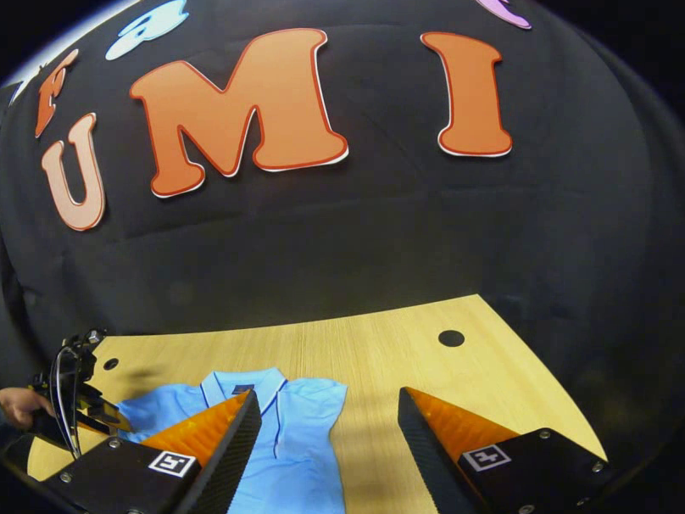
### Check if the point at [398, 194] is closer to camera than the point at [245, 312]. Reply YES or NO.
YES.

### Check if the point at [524, 399] is closer to camera than the point at [412, 198]. Reply YES or NO.
YES.

### what depth is the point at [108, 181] at
[cm] Leave out the unit.
36.9

### How far away from the viewer does the point at [201, 136] sit? [cm] Leave out the unit.
36.1

### Could you work out the distance between the point at [245, 312] and the point at [412, 198]? [cm] Leave out the unit.
42.6

### I want to know how far the point at [207, 173] is from the camera. [cm] Leave out the unit.
39.3

### Taking depth into account, what's the distance between the point at [524, 399] and the point at [398, 194]? [cm] Leave out the unit.
43.0

